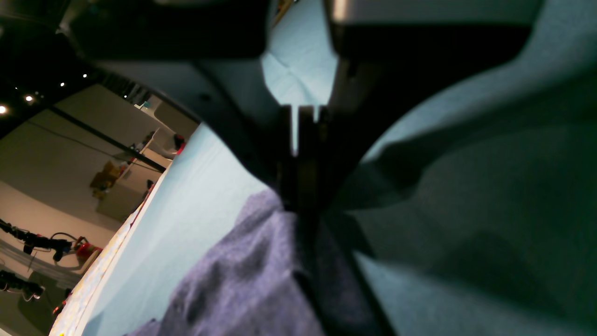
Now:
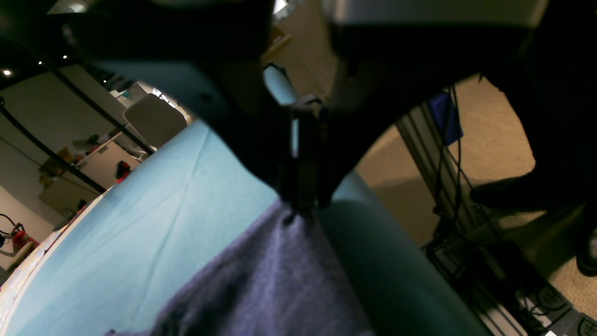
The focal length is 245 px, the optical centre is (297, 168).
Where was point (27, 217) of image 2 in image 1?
[88, 230]
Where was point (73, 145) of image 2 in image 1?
[114, 158]
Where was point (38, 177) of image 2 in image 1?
[91, 192]
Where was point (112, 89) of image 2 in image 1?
[134, 103]
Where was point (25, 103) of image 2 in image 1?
[60, 127]
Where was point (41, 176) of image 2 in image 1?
[93, 191]
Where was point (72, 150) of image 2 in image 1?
[115, 162]
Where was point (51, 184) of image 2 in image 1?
[105, 196]
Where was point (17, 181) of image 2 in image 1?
[72, 199]
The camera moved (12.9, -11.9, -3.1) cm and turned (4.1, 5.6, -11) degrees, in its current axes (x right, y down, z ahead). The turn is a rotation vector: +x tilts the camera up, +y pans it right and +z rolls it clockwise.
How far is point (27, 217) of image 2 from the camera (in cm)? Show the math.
In image 1: (88, 230)
Lens distortion: small
Without the rotation = (88, 230) rotated by (-4.1, -5.6, 11) degrees = (28, 207)
Parallax in y = 207 - 217 = -10 px
Pixels from centre = 207 - 168 = 39 px
Depth = (focal length × move down - pixels from centre × move ahead) / parallax = (245 × (-11.9) - 39 × (-3.1)) / (-10) = (-2915.5 - (-120.9)) / (-10) = -2794.6 / (-10) = 279.5 cm
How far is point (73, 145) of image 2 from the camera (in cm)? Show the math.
In image 1: (114, 158)
Lens distortion: small
Without the rotation = (114, 158) rotated by (-4.1, -5.6, 11) degrees = (79, 136)
Parallax in y = 136 - 145 = -9 px, too small to triangulate
Depth ≈ 341.9 cm
